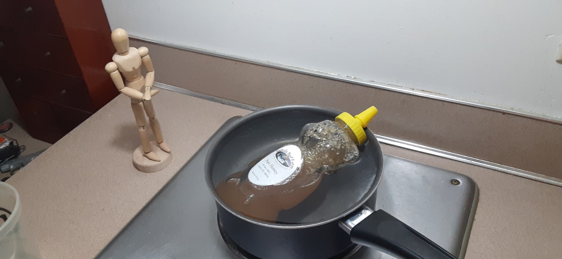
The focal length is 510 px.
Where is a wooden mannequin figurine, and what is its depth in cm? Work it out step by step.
Position in the image: (139, 99)
Edges: (120, 29), (157, 169)
Size in the image = sqrt((157 - 120)^2 + (169 - 29)^2) = 145 px
Real size: about 18.6 cm
Distance = focal length * real size / size in the image = 510 * 18.6 / 145 = 65.4 cm
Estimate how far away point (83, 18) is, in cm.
83.2
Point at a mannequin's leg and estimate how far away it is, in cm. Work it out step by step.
Position in the image: (143, 130)
Edges: (134, 100), (151, 160)
Size in the image = sqrt((151 - 134)^2 + (160 - 100)^2) = 62 px
Real size: about 8.4 cm
Distance = focal length * real size / size in the image = 510 * 8.4 / 62 = 69.1 cm
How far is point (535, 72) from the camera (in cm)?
63.2
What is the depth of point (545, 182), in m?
0.685
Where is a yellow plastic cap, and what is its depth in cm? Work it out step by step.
Position in the image: (358, 122)
Edges: (351, 129), (376, 108)
Size in the image = sqrt((376 - 351)^2 + (129 - 108)^2) = 33 px
Real size: about 4.0 cm
Distance = focal length * real size / size in the image = 510 * 4.0 / 33 = 61.8 cm
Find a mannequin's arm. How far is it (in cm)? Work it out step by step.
Position in the image: (149, 73)
Edges: (144, 47), (150, 98)
Size in the image = sqrt((150 - 144)^2 + (98 - 47)^2) = 51 px
Real size: about 6.7 cm
Distance = focal length * real size / size in the image = 510 * 6.7 / 51 = 67.0 cm
